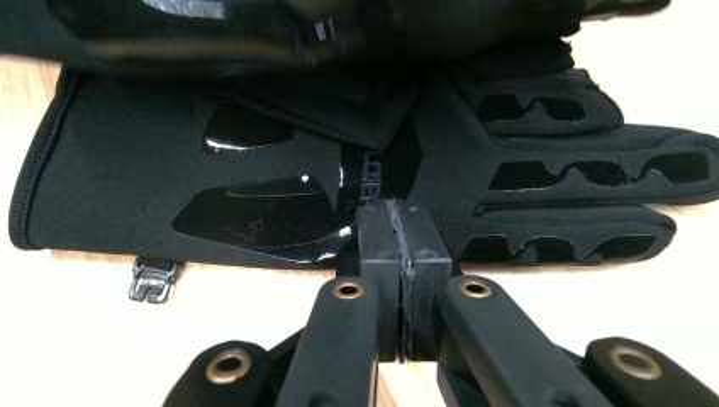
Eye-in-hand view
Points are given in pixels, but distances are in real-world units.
dist the point at column 531, row 119 to the point at column 48, row 219 - 161 mm
camera range to the point at column 424, row 180 - 123 mm
viewer distance to the point at column 507, row 116 - 130 mm
the point at column 531, row 119 distance to camera - 129 mm
camera depth of the point at column 438, row 194 - 121 mm
distance from the point at column 507, row 116 to the point at column 524, row 211 - 35 mm
viewer distance to the point at column 526, row 131 - 128 mm
distance the point at column 438, row 194 to the point at column 424, row 180 - 6 mm
